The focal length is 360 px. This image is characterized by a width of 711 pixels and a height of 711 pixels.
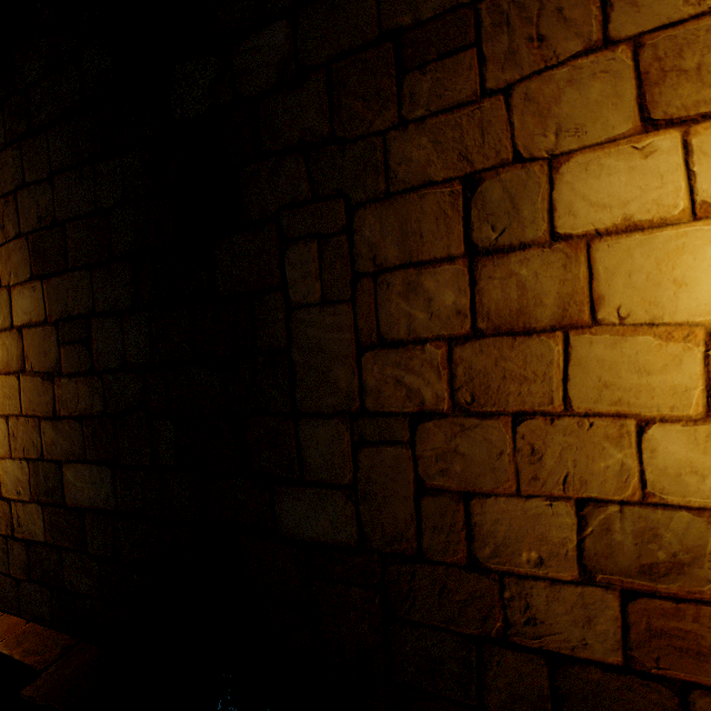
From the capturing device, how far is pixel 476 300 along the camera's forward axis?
1.50 meters

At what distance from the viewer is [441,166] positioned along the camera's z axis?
1.52 meters

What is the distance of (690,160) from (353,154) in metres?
1.27

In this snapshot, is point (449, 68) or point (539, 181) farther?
point (449, 68)

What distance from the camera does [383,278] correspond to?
1.65 m

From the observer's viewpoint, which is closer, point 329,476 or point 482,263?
point 482,263

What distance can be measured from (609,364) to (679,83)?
99 cm

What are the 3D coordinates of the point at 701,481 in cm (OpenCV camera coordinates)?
(121, 44, 125)

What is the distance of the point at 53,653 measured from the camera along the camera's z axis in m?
2.51

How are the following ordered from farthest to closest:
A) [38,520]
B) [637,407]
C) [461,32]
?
[38,520] → [461,32] → [637,407]

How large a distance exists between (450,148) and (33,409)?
3.31m

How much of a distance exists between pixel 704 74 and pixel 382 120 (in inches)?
44.9

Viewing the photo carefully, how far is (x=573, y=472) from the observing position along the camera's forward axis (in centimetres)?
139

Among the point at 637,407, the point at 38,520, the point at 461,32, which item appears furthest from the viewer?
the point at 38,520

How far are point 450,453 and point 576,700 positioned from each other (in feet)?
3.55

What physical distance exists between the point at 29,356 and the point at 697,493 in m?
3.94

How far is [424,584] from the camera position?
64.7 inches

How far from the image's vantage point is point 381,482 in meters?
1.69

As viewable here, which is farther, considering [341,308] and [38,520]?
[38,520]

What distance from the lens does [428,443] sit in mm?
1598

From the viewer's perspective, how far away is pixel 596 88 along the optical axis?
4.30ft

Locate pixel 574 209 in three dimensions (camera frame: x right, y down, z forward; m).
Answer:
(0.83, -0.56, 1.35)

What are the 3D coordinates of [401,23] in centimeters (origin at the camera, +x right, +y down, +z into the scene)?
(20, -146, 156)
